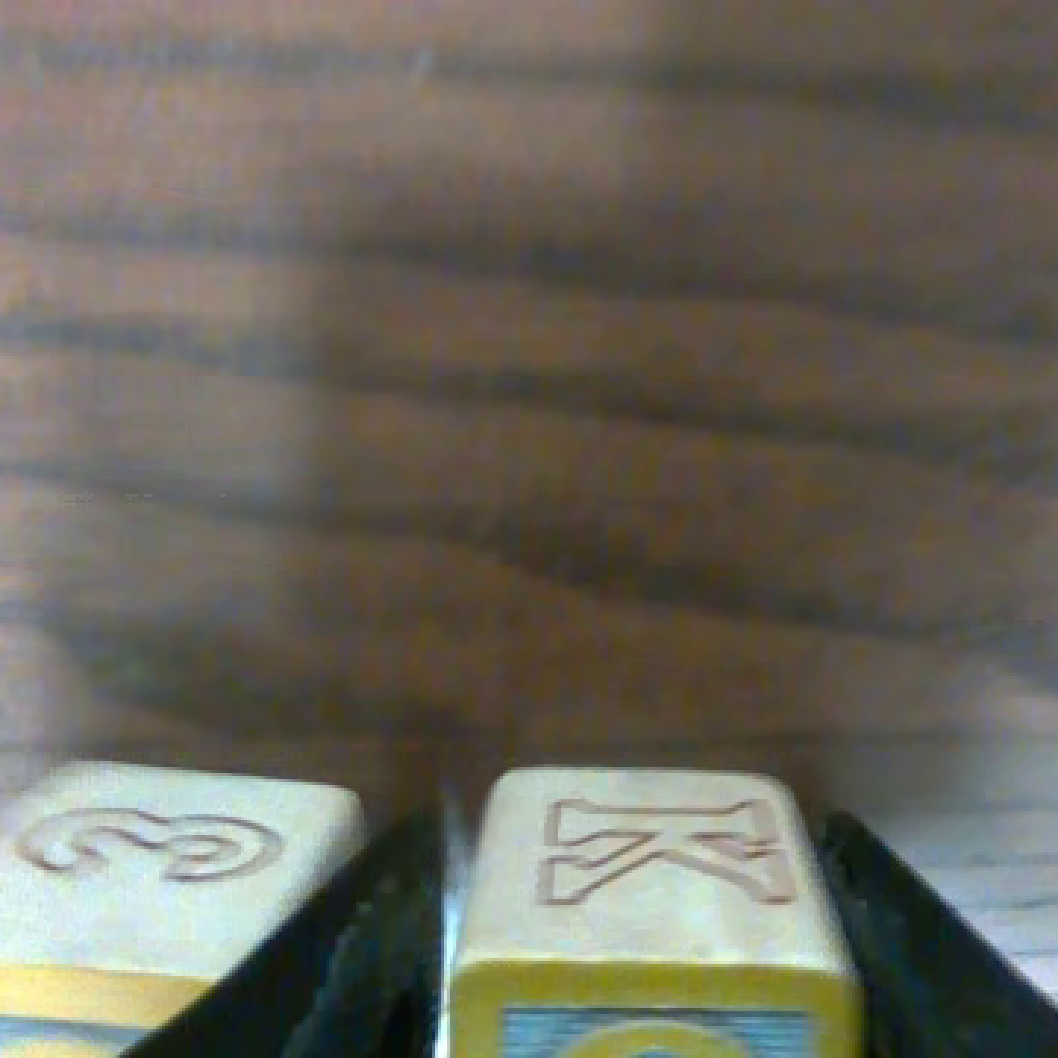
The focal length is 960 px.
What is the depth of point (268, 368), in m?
0.088
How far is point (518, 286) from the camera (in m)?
0.086
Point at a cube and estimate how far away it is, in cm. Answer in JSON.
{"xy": [650, 941], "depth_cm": 6.9}
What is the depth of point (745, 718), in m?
0.095
